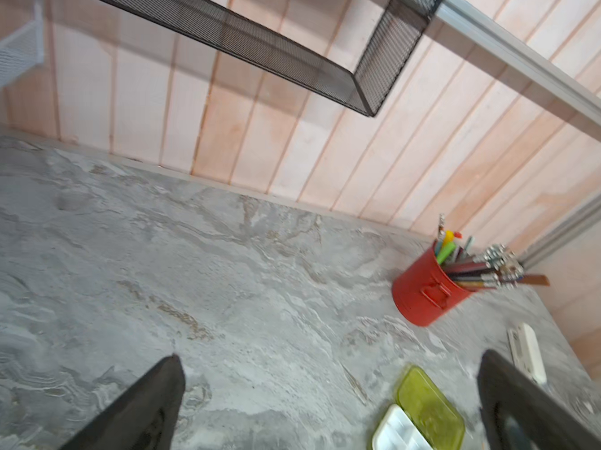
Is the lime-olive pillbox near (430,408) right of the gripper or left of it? right
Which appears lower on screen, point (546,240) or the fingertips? the fingertips
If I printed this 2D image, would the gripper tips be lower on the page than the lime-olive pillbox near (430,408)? no
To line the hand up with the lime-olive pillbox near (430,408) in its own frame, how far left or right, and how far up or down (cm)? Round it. 14 right; 35 down
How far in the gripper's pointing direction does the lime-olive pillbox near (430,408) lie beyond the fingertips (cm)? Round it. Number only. 18
